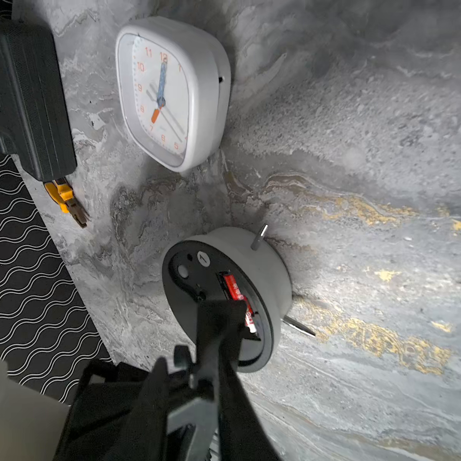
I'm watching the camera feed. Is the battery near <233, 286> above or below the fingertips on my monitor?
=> above
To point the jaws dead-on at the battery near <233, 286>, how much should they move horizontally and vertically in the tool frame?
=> right by 0.028 meters and down by 0.039 meters
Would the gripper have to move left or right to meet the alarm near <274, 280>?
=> right
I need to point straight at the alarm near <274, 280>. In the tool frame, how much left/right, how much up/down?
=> right by 0.060 meters and down by 0.035 meters
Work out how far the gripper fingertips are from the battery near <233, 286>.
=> about 0.106 meters
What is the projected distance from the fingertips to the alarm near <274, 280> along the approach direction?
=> about 0.097 meters
